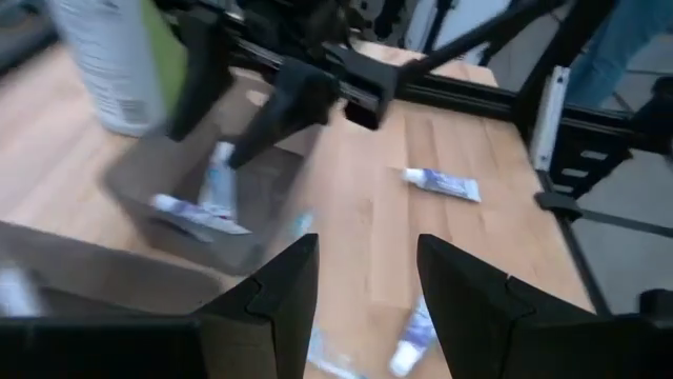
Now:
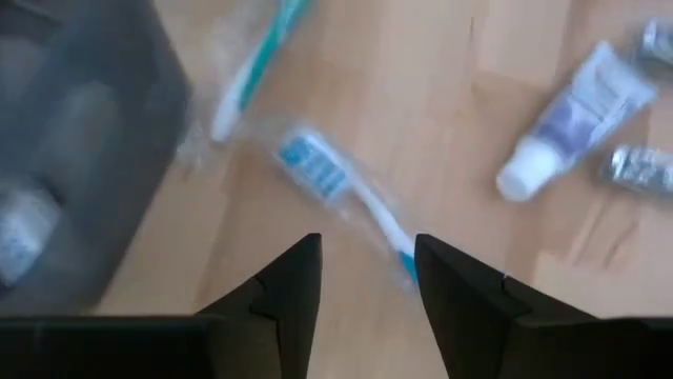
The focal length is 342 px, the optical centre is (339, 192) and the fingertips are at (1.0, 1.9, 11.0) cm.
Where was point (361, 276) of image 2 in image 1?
out of view
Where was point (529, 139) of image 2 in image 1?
[401, 341]
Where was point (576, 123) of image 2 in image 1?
[423, 327]
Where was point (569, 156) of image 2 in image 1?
[422, 348]
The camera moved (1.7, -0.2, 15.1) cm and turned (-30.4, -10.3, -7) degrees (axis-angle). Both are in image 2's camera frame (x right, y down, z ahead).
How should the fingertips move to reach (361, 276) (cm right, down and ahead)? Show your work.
In image 1: out of view, so can't triangulate
Estimated depth ≈ 14.4 cm
Right of the camera = (x - centre x) * depth / focal length = (361 - 339) * 14.4 / 342 = 0.9 cm
Down from the camera = (y - centre y) * depth / focal length = (276 - 192) * 14.4 / 342 = 3.5 cm
From the fingertips = (right, down, depth) - fingertips = (0.9, 3.5, 14.4) - (1.0, 1.9, 11.0) = (-0.1, 1.6, 3.4) cm
Between the fingers? no
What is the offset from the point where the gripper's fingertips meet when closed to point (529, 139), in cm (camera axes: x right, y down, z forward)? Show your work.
In image 1: (401, 341)
Lens distortion: small
Without the rotation = (401, 341) rotated by (30.4, 10.3, 7) degrees = (453, 163)
Disparity in x = 453 - 529 = -76 px
Pixels from centre = 453 - 339 = 114 px
Depth = (focal length * move right - pixels from centre * move ahead) / disparity = (342 * 1.7 - 114 * 15.1) / (-76) = (581.4 - 1721.4) / (-76) = -1140 / (-76) = 15.0 cm
Right of the camera = (x - centre x) * depth / focal length = (529 - 339) * 15.0 / 342 = 8.3 cm
Down from the camera = (y - centre y) * depth / focal length = (139 - 192) * 15.0 / 342 = -2.3 cm
From the fingertips = (right, down, depth) - fingertips = (8.3, -2.3, 15.0) - (1.0, 1.9, 11.0) = (7.3, -4.2, 4.0) cm
Between the fingers? no
